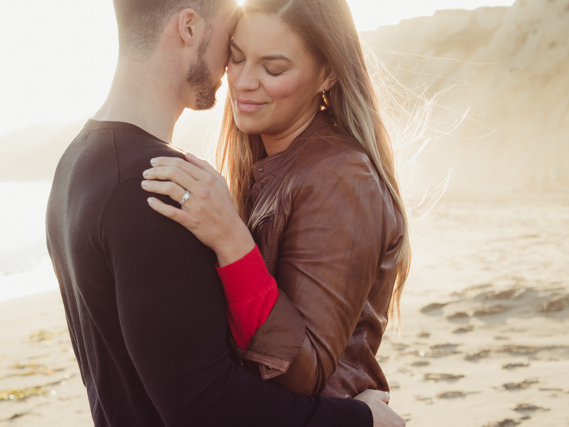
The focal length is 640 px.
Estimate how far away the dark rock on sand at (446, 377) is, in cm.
569.9
